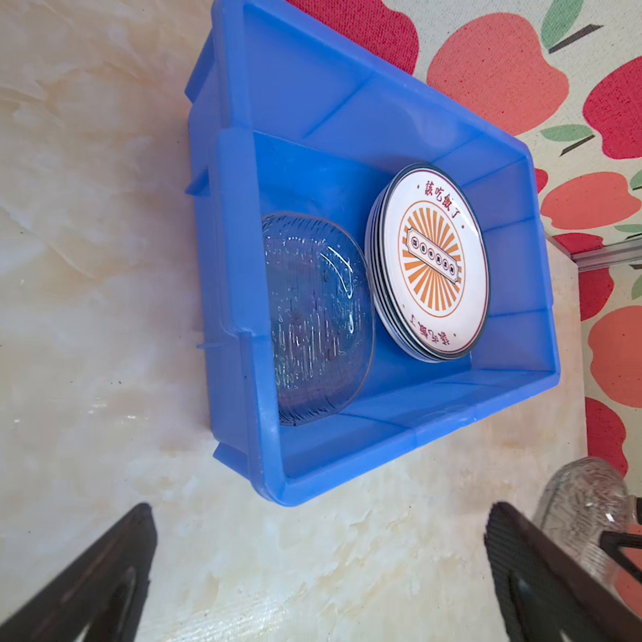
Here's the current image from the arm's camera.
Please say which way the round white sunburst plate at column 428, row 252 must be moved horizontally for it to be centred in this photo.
left
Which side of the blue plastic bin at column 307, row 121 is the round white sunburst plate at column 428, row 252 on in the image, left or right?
right
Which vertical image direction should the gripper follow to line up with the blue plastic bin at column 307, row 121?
up
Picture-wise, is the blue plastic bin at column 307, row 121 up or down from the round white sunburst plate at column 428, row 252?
up
